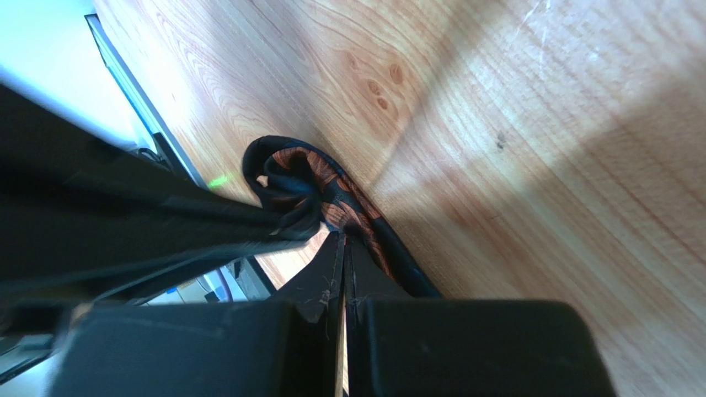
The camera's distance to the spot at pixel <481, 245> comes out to 10.1 cm.
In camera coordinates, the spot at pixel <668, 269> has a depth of 6.6 cm.
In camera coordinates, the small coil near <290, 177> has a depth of 14.9 cm.
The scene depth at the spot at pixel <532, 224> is 8.5 cm.
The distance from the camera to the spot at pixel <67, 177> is 9.4 cm.
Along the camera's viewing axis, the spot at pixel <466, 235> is 10.4 cm out.
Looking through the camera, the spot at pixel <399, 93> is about 9.9 cm away.
